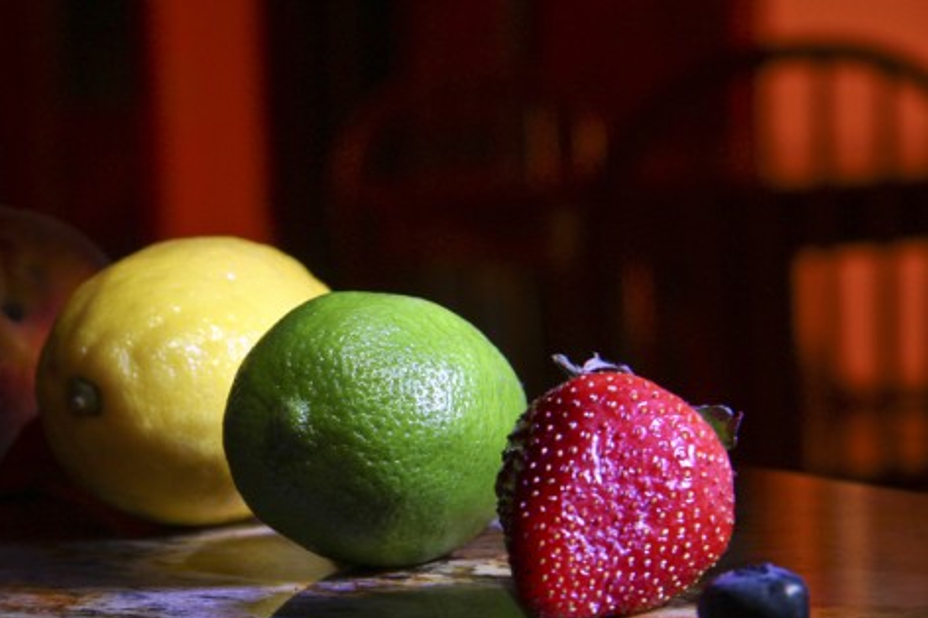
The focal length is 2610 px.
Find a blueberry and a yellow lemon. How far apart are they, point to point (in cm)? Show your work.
Blueberry: at (755, 609), depth ≈ 38.9 cm
Yellow lemon: at (162, 372), depth ≈ 52.7 cm
Difference in the image plane ≈ 10.4 cm
Depth difference = 52.7 − 38.9 = 13.8 cm
Straight-line distance = √(difference in the image plane² + depth difference²) = √(10.4² + 13.8²) = 17.3 cm
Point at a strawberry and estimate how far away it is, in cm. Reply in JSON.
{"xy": [612, 494], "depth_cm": 42.4}
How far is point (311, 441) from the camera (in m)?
0.47
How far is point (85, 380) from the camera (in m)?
0.53
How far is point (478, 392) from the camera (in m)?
0.47
